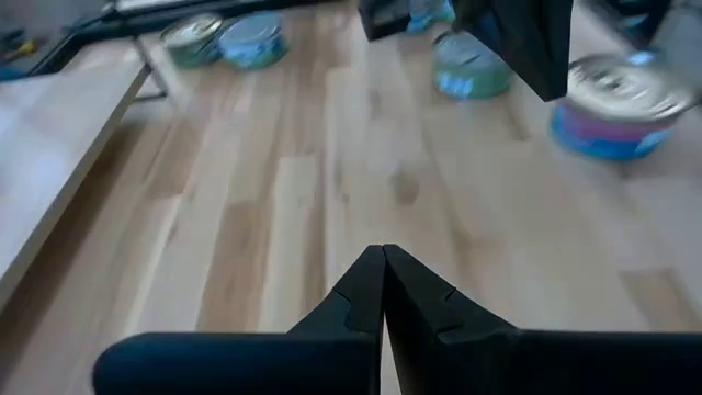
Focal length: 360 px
Compute the depth of pixel [391, 100] in camera coordinates. I need it in millimetres. No need to be exact. Around 362 mm.
Please tell me the depth of pixel [157, 102] as seen from the camera. I need it in millimetres. No need to be exact. Approximately 429 mm.
please estimate depth for pixel [425, 176]
I need it in millimetres. No need to be exact. 289 mm.
